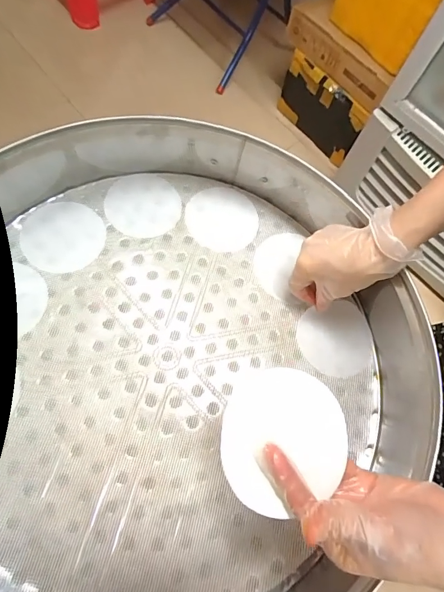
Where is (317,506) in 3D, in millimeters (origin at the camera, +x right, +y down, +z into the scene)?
(59, 129, 226)

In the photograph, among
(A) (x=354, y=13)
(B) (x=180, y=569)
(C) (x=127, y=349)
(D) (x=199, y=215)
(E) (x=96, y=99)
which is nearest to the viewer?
(B) (x=180, y=569)

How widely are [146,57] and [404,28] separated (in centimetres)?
96.2

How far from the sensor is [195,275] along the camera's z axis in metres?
0.461

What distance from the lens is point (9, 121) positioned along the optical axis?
1.268 meters

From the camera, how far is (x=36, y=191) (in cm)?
46.5

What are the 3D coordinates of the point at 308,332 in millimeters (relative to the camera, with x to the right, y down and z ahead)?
(105, 44, 450)

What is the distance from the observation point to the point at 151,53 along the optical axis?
1.479 metres

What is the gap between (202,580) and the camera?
0.341 m

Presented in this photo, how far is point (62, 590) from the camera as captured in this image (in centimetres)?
32.0

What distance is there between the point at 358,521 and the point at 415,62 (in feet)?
3.316

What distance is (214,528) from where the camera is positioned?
14.03 inches

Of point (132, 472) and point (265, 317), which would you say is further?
point (265, 317)

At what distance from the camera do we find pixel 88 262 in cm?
43.9

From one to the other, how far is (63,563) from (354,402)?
334mm

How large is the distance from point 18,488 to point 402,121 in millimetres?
1115

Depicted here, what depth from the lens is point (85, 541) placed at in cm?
33.6

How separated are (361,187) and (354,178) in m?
0.034

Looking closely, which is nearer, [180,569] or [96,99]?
[180,569]

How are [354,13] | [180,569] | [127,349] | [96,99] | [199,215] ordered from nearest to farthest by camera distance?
[180,569] < [127,349] < [199,215] < [354,13] < [96,99]

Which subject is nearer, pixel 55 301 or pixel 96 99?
pixel 55 301

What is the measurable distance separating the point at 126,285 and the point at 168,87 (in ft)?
4.230

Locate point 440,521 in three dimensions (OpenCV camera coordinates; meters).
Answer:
(0.137, 0.141, 0.231)
